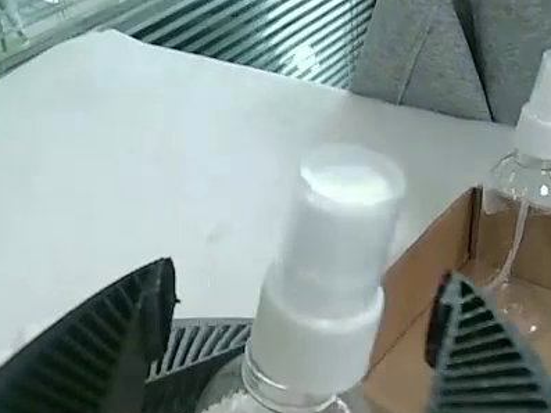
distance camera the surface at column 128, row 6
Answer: I'd estimate 84.4cm.
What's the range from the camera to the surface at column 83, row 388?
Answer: The camera is 9.5cm from the surface at column 83, row 388.
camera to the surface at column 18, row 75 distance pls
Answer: Maybe 67.2cm.
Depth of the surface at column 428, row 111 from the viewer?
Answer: 52.7cm.
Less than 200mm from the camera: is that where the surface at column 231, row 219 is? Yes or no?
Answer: no
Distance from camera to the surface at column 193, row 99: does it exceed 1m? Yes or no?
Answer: no
